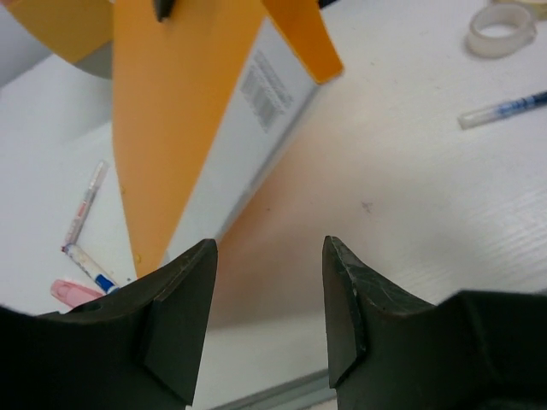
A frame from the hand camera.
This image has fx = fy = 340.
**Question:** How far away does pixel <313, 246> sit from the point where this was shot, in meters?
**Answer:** Approximately 0.310 meters.

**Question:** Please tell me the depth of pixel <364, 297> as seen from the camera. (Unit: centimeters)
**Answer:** 7.7 centimeters, roughly.

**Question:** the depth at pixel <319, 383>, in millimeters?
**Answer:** Looks like 268 millimeters.

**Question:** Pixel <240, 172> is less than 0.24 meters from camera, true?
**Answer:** yes

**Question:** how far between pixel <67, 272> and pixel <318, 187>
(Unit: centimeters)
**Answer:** They're about 32.8 centimeters apart.

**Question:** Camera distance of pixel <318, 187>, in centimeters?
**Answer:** About 33.2 centimeters from the camera.

